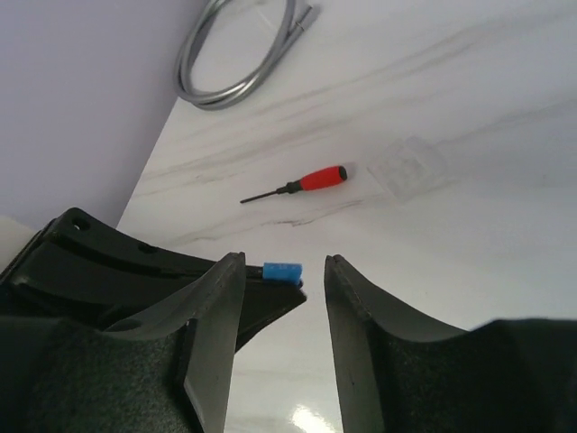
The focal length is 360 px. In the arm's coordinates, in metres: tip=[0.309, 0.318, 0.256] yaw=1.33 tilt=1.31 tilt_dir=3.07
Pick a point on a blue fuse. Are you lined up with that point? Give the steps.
Blue fuse: at (289, 272)
Going straight down, the gripper lands at: (420, 318)
Gap right in the picture ≈ -0.013 m
Gap up in the picture ≈ 0.003 m
Picture right, in the arm's axes = (cos(yaw), sin(yaw)) = (cos(1.33), sin(1.33)) = (0.238, 0.971)
Picture up, in the arm's axes = (-sin(yaw), cos(yaw)) = (-0.971, 0.238)
Move = gap right × picture right + gap up × picture up = -0.013 × (0.238, 0.971) + 0.003 × (-0.971, 0.238) = (-0.006, -0.012) m
Target = tip + move = (0.309, 0.318) + (-0.006, -0.012) = (0.303, 0.306) m
Distance to move = √((-0.006)² + (-0.012)²) = 0.013 m
Lined up (within 0.02 m)? 0.013 < 0.02, so yes
